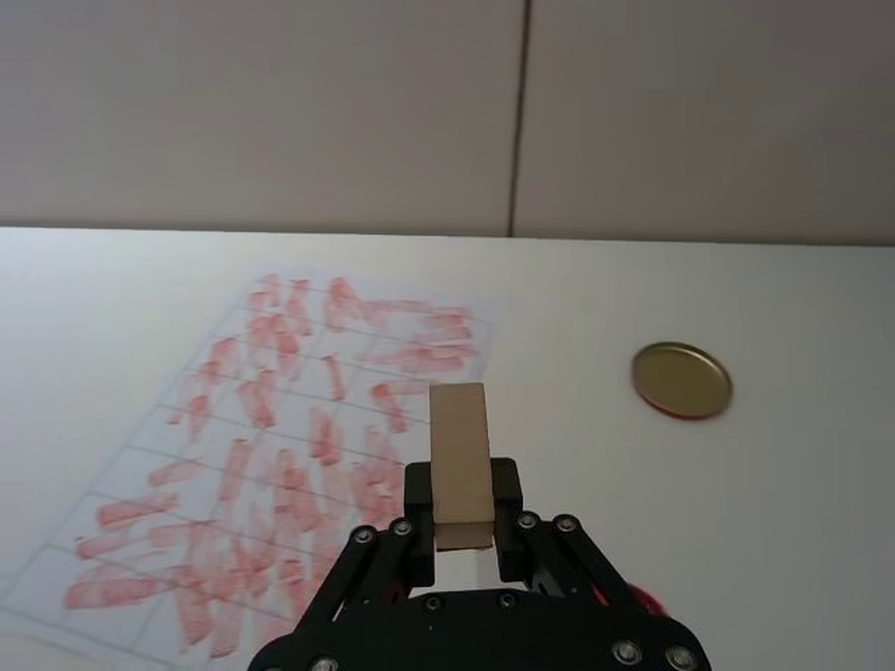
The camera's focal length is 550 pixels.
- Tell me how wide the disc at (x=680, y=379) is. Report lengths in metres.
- 0.069 metres
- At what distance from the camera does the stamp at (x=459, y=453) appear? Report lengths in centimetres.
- 16.7 centimetres
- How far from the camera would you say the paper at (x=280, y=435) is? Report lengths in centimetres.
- 34.7 centimetres
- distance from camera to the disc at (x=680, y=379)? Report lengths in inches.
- 14.8 inches
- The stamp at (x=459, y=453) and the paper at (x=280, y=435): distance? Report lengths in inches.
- 8.4 inches
